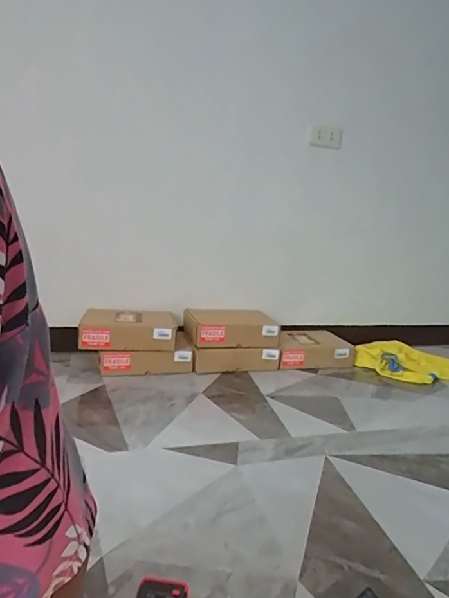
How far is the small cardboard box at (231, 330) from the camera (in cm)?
130.6
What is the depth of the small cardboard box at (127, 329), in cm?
121.1
